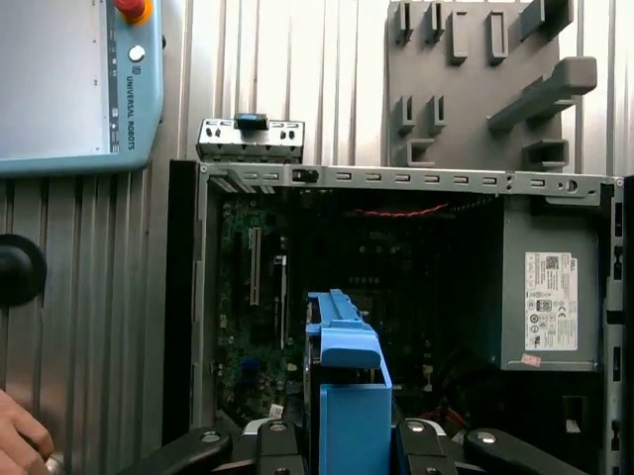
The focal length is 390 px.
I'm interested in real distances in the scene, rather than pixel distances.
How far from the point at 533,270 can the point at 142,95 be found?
418 mm

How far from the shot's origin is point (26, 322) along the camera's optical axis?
0.45 m

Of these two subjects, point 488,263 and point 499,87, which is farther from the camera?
point 499,87

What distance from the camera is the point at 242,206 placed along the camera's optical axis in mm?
443

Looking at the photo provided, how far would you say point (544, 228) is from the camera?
30.9 cm

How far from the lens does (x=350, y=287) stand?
0.44 m

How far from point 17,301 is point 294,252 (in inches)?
12.85

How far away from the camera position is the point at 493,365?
319 millimetres

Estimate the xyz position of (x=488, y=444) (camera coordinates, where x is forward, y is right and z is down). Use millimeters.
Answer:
(101, 45, 53)

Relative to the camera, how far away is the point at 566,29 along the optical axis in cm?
47.8

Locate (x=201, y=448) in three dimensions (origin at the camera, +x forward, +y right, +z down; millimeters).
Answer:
(96, -29, 51)

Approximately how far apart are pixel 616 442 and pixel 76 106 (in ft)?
1.96

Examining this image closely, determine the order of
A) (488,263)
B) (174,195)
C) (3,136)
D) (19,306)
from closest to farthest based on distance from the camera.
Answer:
1. (174,195)
2. (488,263)
3. (3,136)
4. (19,306)

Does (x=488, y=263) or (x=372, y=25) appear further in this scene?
(x=372, y=25)

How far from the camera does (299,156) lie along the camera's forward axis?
1.109ft

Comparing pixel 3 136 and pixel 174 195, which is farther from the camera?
pixel 3 136

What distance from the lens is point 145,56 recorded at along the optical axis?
420 mm

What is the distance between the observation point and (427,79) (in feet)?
1.52

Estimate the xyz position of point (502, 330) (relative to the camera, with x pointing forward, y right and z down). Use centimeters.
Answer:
(30.7, 14.6, 6.9)

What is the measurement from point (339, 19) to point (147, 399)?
1.666 feet

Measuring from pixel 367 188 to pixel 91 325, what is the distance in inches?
14.64

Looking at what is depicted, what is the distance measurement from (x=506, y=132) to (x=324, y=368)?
17.63 inches

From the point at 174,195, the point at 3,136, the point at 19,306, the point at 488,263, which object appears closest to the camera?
the point at 174,195
